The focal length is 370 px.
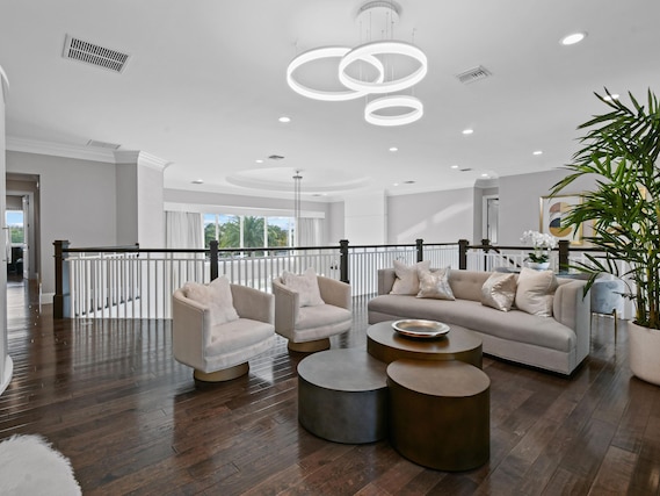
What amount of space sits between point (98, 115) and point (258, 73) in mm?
2481

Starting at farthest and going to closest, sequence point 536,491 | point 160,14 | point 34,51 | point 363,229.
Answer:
point 363,229 > point 34,51 > point 160,14 > point 536,491

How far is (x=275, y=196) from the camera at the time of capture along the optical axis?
12154 millimetres

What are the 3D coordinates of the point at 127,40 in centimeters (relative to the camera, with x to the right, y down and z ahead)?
(-160, -163, 286)

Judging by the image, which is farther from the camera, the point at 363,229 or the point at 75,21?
the point at 363,229

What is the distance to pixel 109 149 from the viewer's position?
6.21 meters

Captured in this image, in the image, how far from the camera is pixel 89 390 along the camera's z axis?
2.70 metres

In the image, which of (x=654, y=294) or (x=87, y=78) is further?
(x=87, y=78)

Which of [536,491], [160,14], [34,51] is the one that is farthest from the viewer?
[34,51]

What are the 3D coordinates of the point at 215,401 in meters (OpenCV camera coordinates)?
(-0.81, 1.07, 2.56)

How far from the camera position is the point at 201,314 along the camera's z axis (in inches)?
105

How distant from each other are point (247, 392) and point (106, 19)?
113 inches

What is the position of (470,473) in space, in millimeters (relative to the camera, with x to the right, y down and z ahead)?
(693, 1114, 1827)

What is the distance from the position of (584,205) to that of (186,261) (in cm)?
441

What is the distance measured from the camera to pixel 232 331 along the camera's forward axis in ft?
9.66

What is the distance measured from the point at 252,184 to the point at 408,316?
7545mm

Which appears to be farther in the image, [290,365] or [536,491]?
[290,365]

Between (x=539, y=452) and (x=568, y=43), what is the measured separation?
3.02 metres

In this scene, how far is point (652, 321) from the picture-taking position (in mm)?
2904

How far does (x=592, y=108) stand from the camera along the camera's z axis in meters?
4.49

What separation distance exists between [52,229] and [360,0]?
620 centimetres

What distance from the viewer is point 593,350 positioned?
3694 millimetres

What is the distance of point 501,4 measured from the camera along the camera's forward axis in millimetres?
2481
